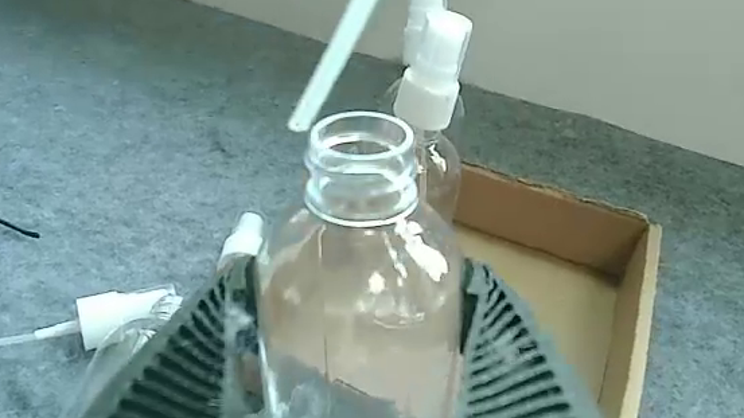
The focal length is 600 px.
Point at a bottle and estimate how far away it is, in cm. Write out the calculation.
Position in the image: (359, 270)
Opposite edges: (258, 297), (460, 297)
Size in pixels = 460 − 258 = 202 px
Actual size ≈ 3.6 cm
Depth = focal length × actual size / size in pixels = 600 × 3.6 / 202 = 10.7 cm
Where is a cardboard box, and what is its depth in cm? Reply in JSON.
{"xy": [577, 257], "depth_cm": 32.7}
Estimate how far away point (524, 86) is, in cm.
48.4
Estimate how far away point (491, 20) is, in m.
0.472
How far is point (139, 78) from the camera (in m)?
0.473
